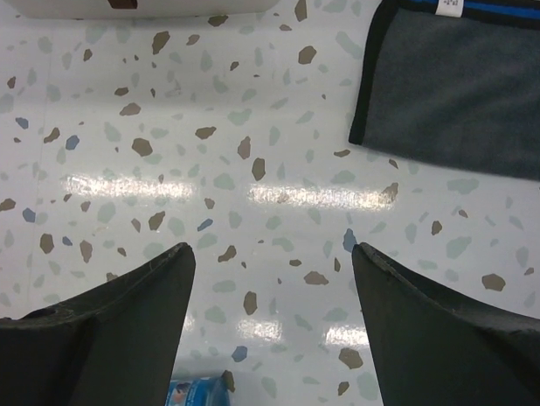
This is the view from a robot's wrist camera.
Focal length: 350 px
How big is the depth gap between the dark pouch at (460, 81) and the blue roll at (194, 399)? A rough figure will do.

38 mm

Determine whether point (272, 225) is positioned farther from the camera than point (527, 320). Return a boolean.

True

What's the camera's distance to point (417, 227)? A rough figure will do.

293 mm

